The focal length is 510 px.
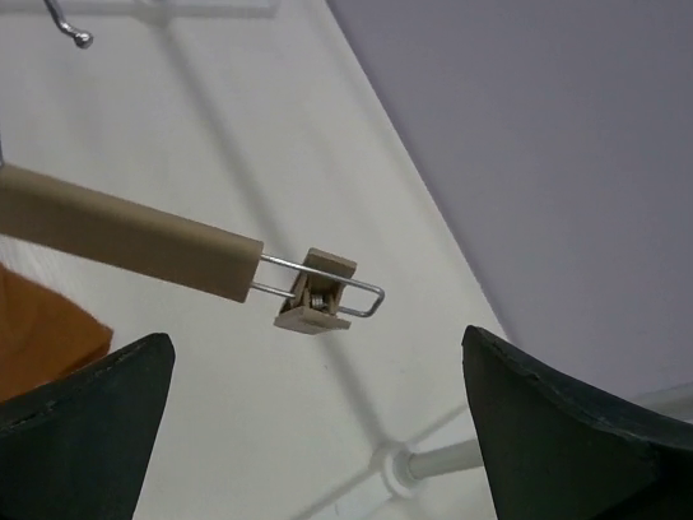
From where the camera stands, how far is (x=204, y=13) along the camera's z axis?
2.189 feet

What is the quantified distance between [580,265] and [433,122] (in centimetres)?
28.6

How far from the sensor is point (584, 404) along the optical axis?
0.09 metres

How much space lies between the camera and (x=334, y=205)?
648mm

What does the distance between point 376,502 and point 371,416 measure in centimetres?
9.1

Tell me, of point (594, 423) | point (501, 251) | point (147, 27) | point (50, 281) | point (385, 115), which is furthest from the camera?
point (385, 115)

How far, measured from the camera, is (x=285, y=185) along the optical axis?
0.62 metres

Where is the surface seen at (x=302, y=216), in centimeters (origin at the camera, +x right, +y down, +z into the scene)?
(-5.4, -5.3, 61.6)

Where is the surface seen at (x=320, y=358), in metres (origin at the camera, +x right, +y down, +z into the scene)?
(-0.029, 0.108, 0.549)

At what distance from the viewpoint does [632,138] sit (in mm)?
540

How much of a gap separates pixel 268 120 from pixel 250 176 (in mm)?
95

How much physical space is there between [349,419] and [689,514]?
503 millimetres

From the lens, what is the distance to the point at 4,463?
7.2cm

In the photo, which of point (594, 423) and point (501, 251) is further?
point (501, 251)

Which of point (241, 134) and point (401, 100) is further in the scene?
point (401, 100)

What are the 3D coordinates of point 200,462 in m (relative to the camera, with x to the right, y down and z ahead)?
(-0.132, 0.183, 0.445)

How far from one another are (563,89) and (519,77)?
60 millimetres

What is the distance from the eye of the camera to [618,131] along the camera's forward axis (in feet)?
1.80

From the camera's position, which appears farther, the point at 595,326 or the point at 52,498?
the point at 595,326

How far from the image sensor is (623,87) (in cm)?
53.6

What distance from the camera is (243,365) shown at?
1.650ft

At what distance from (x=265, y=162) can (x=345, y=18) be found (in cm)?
35.4

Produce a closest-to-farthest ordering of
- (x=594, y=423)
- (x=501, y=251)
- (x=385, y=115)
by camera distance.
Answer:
(x=594, y=423) → (x=501, y=251) → (x=385, y=115)
